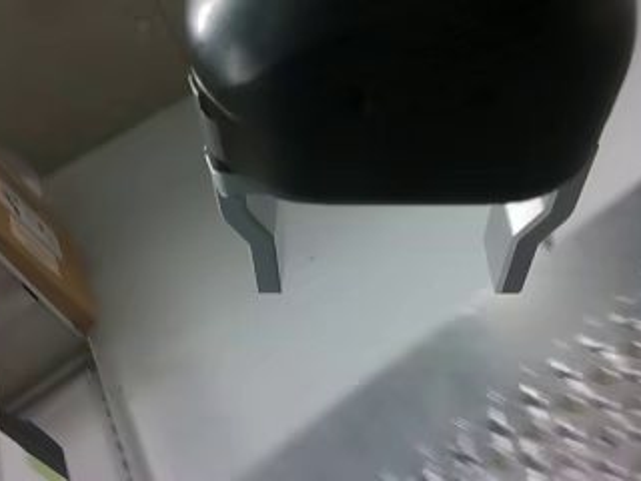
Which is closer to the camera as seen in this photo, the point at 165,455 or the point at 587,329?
the point at 587,329

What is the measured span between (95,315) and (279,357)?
52.5cm

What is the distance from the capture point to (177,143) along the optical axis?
82.75 inches

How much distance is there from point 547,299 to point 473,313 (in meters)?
0.037

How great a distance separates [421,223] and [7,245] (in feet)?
2.909

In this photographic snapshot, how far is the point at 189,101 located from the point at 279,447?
215.6 cm

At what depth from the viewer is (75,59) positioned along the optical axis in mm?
2106

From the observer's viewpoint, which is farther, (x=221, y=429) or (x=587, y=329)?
(x=221, y=429)

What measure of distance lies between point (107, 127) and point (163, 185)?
0.506 metres

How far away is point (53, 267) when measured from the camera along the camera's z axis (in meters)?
1.452

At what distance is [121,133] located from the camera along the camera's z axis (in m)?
2.299

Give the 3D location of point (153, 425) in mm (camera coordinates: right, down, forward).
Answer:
(-341, 379, 1248)

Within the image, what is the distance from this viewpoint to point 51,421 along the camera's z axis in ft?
4.412

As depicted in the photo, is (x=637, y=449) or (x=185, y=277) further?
(x=185, y=277)

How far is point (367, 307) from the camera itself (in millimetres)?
1267

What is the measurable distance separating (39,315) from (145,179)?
28.47 inches

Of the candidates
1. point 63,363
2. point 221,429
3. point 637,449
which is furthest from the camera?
point 63,363

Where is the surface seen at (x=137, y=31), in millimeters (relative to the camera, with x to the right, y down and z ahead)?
(-637, -729, 2178)

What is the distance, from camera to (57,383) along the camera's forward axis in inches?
56.15

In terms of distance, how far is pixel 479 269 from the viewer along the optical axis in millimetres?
1227

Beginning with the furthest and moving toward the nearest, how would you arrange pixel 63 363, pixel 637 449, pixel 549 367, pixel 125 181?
pixel 125 181 → pixel 63 363 → pixel 549 367 → pixel 637 449

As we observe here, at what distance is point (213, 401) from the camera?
4.065ft

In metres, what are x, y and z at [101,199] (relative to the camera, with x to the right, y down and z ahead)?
(-0.703, -0.131, 1.991)
